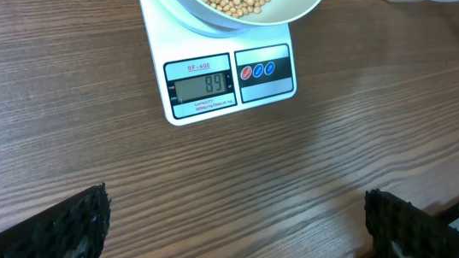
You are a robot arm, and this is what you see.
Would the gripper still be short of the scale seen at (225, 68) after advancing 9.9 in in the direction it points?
no

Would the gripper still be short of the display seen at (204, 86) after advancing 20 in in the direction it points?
no

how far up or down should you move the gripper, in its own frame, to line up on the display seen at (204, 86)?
1.3 in down

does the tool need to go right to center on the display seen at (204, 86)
no

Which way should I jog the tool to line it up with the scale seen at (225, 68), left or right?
left

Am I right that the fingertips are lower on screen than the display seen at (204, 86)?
yes

